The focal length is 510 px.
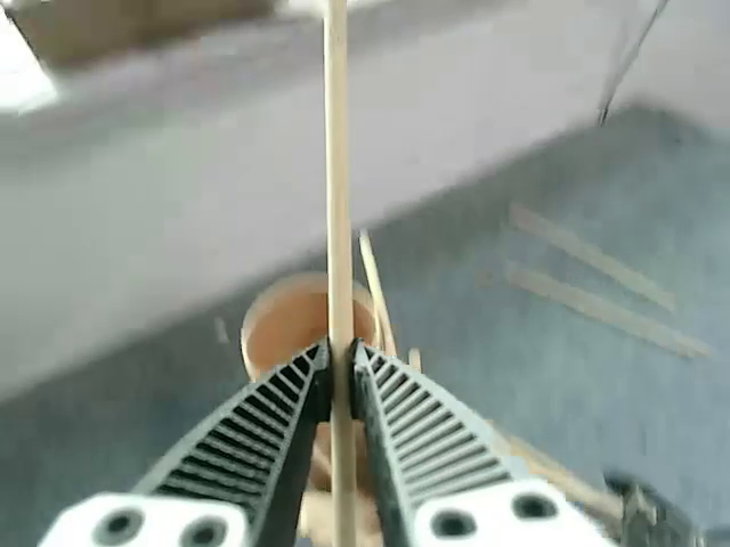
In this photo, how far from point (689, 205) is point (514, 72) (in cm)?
23.1

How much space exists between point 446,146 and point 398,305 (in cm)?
22.0

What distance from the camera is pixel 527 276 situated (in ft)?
1.612

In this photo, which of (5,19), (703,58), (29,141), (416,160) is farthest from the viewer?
(703,58)

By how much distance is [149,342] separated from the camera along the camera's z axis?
1.620 ft

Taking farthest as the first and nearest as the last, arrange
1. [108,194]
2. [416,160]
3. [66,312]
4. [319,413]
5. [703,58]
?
[703,58]
[416,160]
[66,312]
[108,194]
[319,413]

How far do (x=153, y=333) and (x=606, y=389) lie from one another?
1.336 ft

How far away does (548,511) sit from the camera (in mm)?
75

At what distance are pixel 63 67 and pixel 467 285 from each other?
36.8 cm

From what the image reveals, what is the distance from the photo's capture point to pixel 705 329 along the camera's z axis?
43.1 cm

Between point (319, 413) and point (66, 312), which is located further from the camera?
point (66, 312)

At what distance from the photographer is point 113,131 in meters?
0.402

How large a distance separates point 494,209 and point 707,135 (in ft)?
0.892

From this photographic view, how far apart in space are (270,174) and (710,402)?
0.418 meters

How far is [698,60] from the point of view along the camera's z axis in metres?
0.718

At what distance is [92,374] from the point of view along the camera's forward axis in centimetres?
47.7

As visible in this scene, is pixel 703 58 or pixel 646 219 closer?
pixel 646 219

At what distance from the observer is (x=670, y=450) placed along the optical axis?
1.224 ft

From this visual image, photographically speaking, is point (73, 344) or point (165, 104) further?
point (73, 344)

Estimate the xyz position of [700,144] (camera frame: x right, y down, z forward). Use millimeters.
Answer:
(380, -146, 583)

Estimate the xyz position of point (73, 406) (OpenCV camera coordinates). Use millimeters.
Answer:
(-258, 118, 458)

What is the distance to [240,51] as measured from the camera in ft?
1.350

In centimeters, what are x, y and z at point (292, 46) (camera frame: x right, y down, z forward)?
(-6.0, -18.9, 43.0)
